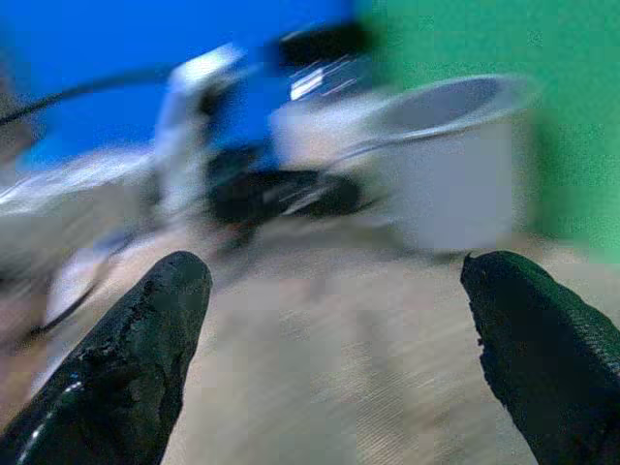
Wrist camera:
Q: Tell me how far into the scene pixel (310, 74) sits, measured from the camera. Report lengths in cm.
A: 35.0 centimetres.
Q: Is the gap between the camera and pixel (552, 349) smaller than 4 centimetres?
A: No.
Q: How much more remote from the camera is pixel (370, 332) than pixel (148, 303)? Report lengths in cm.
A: 16.1 centimetres.
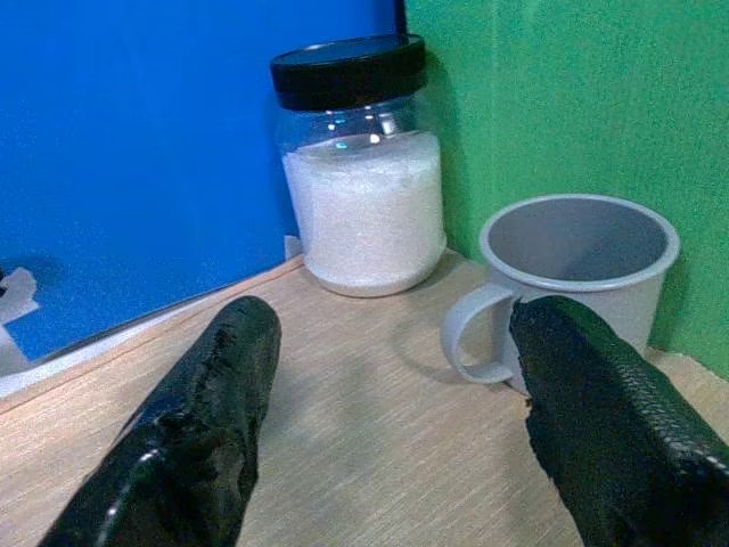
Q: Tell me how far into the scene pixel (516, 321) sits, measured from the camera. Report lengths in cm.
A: 10.1 centimetres.
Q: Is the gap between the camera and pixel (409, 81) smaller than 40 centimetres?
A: Yes.
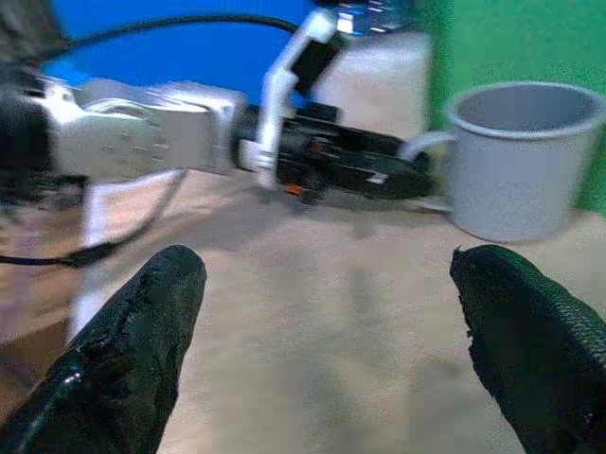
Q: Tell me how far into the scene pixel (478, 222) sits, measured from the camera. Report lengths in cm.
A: 26.0 centimetres.
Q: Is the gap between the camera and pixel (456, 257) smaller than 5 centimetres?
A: No.
